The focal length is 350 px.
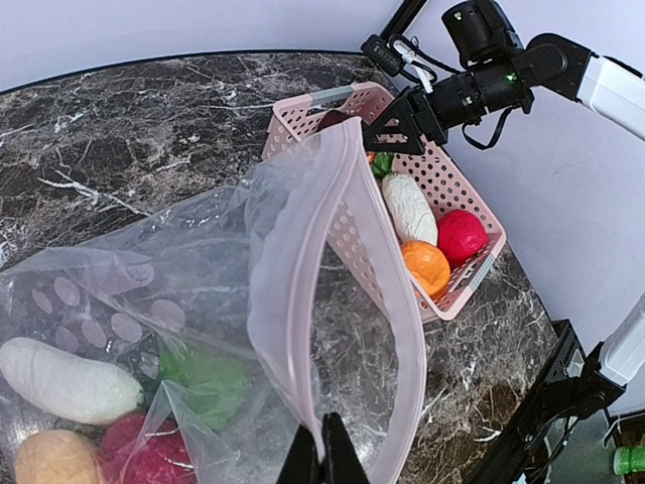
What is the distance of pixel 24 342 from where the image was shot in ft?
0.64

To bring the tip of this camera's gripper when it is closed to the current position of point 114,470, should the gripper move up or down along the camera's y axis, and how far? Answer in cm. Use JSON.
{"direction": "down", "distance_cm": 10.3}

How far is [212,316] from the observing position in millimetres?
274

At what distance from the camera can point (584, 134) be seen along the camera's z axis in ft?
1.50

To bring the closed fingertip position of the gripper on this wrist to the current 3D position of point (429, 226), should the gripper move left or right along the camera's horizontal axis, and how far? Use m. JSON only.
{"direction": "right", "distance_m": 0.143}

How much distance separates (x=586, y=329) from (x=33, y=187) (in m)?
0.92

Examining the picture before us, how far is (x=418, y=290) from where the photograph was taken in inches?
12.69

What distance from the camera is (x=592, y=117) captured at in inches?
17.08

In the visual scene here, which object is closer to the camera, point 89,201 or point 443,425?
point 89,201

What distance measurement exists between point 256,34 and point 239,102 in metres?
0.18

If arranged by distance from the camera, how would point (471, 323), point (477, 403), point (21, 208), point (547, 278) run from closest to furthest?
point (21, 208), point (477, 403), point (471, 323), point (547, 278)

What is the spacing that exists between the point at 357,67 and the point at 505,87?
396 millimetres

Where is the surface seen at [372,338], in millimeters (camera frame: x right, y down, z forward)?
(65, 105, 372)

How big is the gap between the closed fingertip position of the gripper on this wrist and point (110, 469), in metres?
0.20

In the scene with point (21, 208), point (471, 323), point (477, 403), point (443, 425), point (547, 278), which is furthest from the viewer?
point (547, 278)

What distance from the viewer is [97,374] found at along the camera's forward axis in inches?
8.15

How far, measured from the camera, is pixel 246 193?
0.37m

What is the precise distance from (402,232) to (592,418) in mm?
580

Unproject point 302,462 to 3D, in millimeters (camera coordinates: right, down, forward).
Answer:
(-2, 48, 66)

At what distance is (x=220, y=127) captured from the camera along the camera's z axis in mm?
419

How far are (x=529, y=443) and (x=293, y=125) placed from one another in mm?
553

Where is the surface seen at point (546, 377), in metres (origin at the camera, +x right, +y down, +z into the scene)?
(0.385, 0.222, 0.452)

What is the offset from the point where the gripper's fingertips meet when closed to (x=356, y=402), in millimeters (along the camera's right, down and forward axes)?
(41, 110, 236)

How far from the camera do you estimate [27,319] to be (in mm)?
221

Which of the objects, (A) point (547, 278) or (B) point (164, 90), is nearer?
(B) point (164, 90)

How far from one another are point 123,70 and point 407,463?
61.8 cm

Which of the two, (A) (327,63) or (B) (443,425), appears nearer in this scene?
(B) (443,425)
